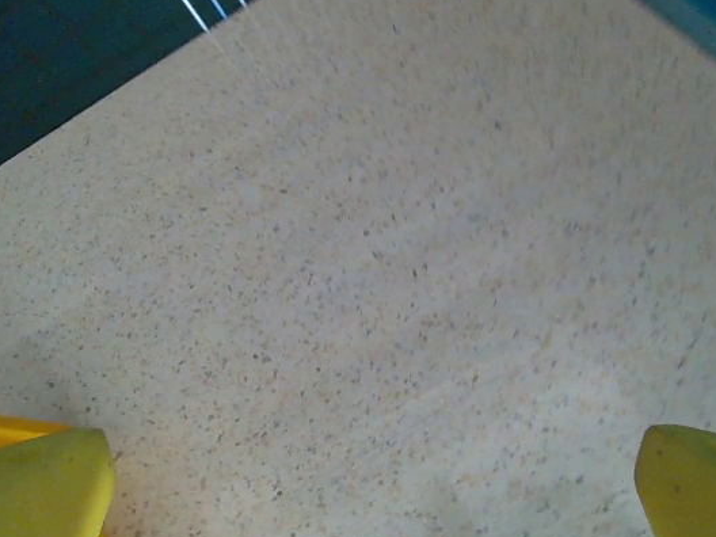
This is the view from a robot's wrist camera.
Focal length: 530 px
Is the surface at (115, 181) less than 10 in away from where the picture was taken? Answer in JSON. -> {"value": false}
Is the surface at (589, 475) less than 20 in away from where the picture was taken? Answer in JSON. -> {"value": true}
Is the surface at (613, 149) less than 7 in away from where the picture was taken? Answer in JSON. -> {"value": false}
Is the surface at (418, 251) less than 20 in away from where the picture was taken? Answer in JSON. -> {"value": true}
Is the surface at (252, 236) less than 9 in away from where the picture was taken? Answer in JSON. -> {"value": false}
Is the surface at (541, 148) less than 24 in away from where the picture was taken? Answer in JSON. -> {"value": true}
